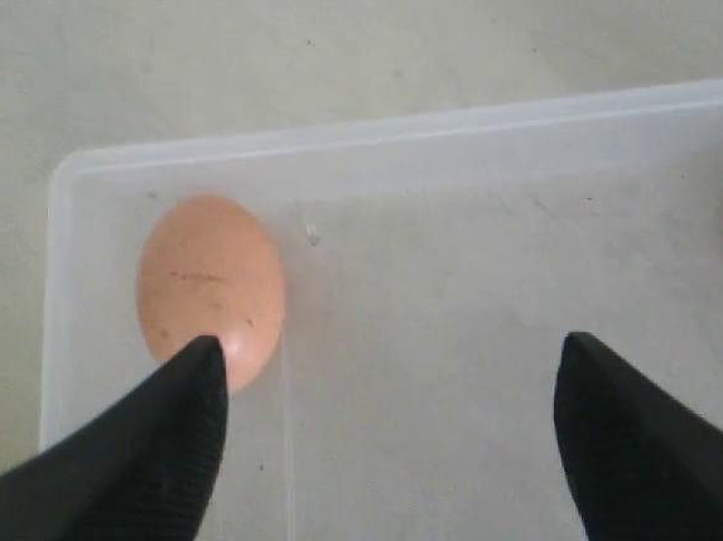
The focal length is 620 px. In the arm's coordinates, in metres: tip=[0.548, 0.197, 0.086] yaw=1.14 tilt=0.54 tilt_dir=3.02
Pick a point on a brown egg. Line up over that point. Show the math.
Brown egg: at (211, 273)
Where the gripper would land: (434, 350)
Offset right in the image ≈ -0.057 m
Offset up in the image ≈ 0.022 m
Image right, in the arm's axes = (cos(yaw), sin(yaw)) = (cos(1.14), sin(1.14)) = (0.418, 0.909)
Image up, in the arm's axes = (-sin(yaw), cos(yaw)) = (-0.909, 0.418)
Move = offset right × image right + offset up × image up = -0.057 × (0.418, 0.909) + 0.022 × (-0.909, 0.418) = (-0.044, -0.043) m
Goal = tip + move = (0.548, 0.197) + (-0.044, -0.043) = (0.504, 0.154) m
Length of the move = √((-0.044)² + (-0.043)²) = 0.062 m
Lined up before the move (within 0.02 m)? 0.062 ≥ 0.02, so no
